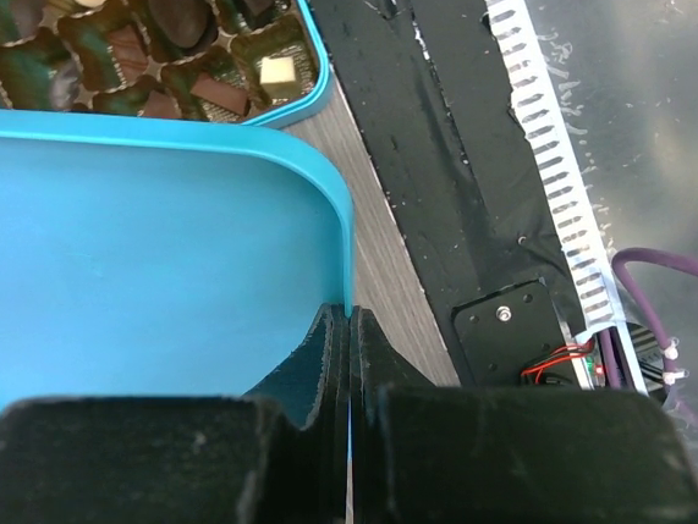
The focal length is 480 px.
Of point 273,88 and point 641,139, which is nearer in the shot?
point 273,88

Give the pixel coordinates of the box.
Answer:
(314, 73)

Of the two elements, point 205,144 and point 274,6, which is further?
point 274,6

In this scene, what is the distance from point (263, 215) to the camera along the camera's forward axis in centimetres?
12.7

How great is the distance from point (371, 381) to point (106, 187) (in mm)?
87

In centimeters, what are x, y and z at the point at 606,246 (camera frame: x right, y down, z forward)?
(18.0, -1.1, 33.0)

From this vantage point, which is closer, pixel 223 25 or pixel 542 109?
pixel 223 25

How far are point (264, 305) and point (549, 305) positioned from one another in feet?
0.829

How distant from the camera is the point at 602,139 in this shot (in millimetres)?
314

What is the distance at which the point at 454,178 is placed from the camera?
32.3 centimetres

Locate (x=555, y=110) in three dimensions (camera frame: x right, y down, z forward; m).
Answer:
(0.136, -0.100, 0.311)

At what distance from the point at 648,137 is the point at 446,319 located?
0.183m

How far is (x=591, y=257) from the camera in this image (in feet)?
1.090

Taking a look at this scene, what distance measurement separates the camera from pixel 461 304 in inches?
13.49

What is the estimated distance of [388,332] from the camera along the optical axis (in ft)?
1.143

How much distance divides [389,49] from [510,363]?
235 mm

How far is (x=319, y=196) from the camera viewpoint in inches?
4.67

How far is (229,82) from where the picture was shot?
0.297 meters
